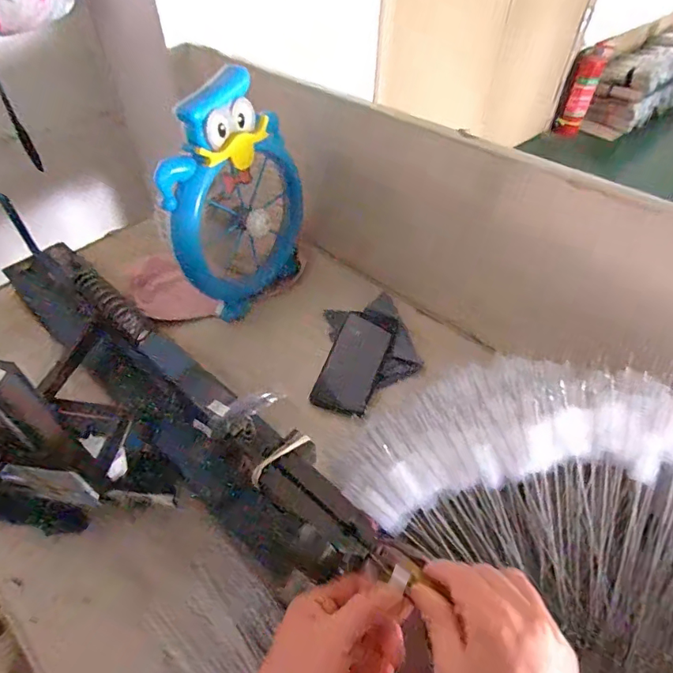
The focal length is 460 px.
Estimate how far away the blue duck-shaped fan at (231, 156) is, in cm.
63.8
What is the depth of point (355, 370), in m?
0.624
